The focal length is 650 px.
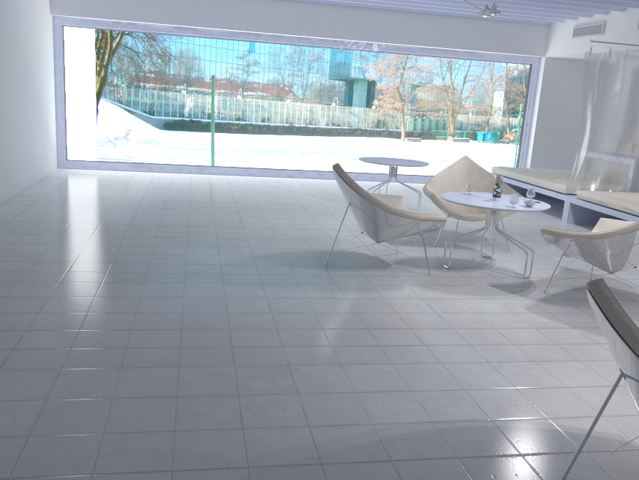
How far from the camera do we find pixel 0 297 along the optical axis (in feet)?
12.0

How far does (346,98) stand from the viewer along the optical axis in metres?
11.2

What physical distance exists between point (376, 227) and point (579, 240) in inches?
53.3

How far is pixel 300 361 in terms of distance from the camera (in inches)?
120

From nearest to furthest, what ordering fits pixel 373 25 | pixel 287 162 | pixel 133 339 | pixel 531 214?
pixel 133 339 → pixel 531 214 → pixel 373 25 → pixel 287 162

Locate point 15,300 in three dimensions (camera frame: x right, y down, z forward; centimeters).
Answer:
(-170, 34, 364)

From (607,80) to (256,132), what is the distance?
5.77 metres

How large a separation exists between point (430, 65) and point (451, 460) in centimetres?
989

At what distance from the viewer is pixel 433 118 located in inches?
454

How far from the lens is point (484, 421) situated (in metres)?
2.59

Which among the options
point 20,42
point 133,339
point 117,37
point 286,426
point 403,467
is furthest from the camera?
point 117,37

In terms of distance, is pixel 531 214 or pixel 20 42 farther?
pixel 531 214

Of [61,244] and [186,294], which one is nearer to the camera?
[186,294]

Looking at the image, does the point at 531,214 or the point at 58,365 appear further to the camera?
the point at 531,214

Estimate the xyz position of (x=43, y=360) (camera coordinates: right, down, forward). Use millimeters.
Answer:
(-1232, 537, 2892)

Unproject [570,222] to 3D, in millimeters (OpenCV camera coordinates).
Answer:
(2827, -201, 7288)

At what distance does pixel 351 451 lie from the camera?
2311 mm

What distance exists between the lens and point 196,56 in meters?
10.6

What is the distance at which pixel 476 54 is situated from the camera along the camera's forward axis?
9730 mm

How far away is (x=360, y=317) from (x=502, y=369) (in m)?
0.91

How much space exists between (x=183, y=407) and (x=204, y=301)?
4.32 ft

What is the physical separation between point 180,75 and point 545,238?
7.73 m

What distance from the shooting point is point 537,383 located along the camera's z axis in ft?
9.79
